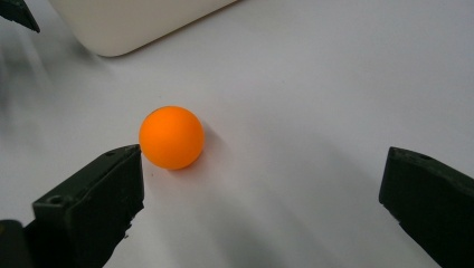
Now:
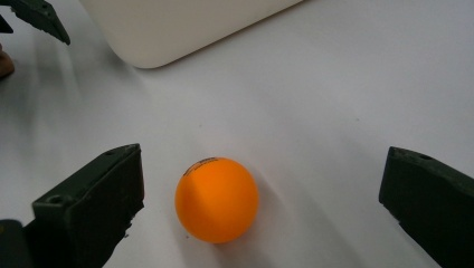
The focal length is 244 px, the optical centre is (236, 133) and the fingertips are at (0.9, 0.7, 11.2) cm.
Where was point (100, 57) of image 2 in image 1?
[65, 49]
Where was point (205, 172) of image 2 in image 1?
[160, 116]
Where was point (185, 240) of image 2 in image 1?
[151, 178]
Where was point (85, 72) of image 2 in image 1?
[53, 62]
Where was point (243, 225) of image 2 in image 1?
[192, 154]
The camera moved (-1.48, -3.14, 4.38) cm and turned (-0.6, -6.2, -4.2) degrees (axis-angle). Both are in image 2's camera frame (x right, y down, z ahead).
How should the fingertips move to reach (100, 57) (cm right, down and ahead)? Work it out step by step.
Same point in image 1: (65, 49)
Lens distortion: small
With the camera's turn undone = (65, 49) rotated by (0.6, 6.2, 4.2) degrees = (107, 41)
Shift in y = 41 - 57 = -16 px
Pixels from centre = 41 - 133 = -92 px
Depth = (focal length × move down - pixels from centre × move ahead) / shift = (244 × (-3.14) - (-92) × 4.38) / (-16) = (-766.16 - (-402.96)) / (-16) = -363.2 / (-16) = 22.7 cm
Right of the camera ≈ -12.8 cm
Down from the camera ≈ -7.2 cm
Offset = (right, down, depth) - fingertips = (-12.8, -7.2, 22.7) - (0.9, 0.7, 11.2) = (-13.7, -7.9, 11.5) cm
Between the fingers? no
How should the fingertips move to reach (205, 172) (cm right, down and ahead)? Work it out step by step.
Same point in image 1: (160, 116)
Lens distortion: small
With the camera's turn undone = (160, 116) rotated by (0.6, 6.2, 4.2) degrees = (190, 109)
Shift in y = 109 - 172 = -63 px
Pixels from centre = 109 - 133 = -24 px
Depth = (focal length × move down - pixels from centre × move ahead) / shift = (244 × (-3.14) - (-24) × 4.38) / (-63) = (-766.16 - (-105.12)) / (-63) = -661.04 / (-63) = 10.5 cm
Right of the camera = (x - centre x) × depth / focal length = (205 - 236) × 10.5 / 244 = -1.3 cm
Down from the camera = (y - centre y) × depth / focal length = (172 - 133) × 10.5 / 244 = 1.7 cm
Offset = (right, down, depth) - fingertips = (-1.3, 1.7, 10.5) - (0.9, 0.7, 11.2) = (-2.2, 1.0, -0.7) cm
Between the fingers? maybe
